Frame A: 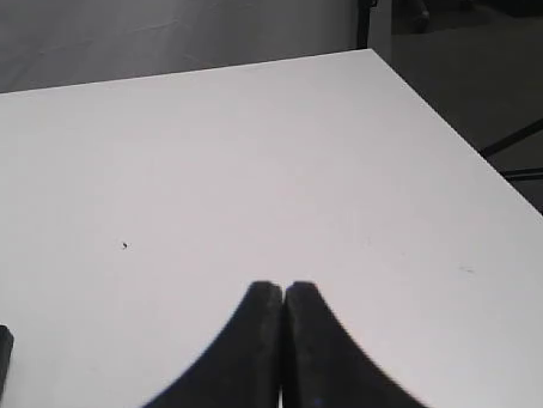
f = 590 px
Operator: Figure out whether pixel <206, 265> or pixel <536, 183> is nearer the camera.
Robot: pixel <206, 265>
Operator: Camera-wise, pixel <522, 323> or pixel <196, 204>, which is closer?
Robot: pixel <522, 323>
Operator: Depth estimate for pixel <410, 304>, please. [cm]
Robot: roughly 36.2 cm
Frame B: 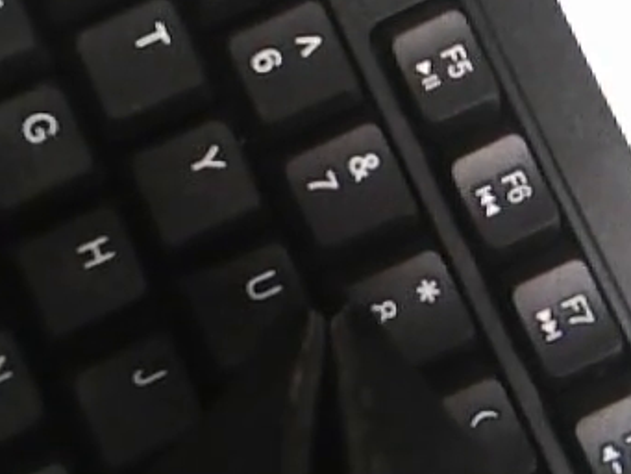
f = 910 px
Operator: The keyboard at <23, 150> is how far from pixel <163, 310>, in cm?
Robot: roughly 2.9 cm
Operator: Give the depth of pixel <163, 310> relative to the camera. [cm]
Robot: roughly 12.5 cm
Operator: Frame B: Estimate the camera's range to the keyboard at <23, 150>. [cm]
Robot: roughly 12.4 cm
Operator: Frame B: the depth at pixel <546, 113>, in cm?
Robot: roughly 12.6 cm
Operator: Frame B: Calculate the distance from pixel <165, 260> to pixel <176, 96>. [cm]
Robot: roughly 2.2 cm
